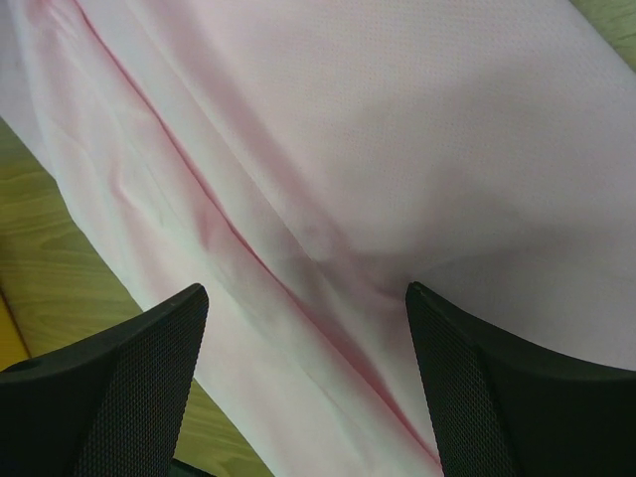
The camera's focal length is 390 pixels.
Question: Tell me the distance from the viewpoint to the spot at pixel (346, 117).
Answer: Approximately 141mm

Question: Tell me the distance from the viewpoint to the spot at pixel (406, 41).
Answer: Approximately 123mm

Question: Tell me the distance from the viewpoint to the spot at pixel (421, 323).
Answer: Approximately 128mm

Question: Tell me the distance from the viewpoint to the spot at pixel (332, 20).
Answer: Approximately 132mm

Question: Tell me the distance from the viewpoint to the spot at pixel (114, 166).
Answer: Approximately 211mm

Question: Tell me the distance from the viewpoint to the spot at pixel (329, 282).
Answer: Approximately 165mm

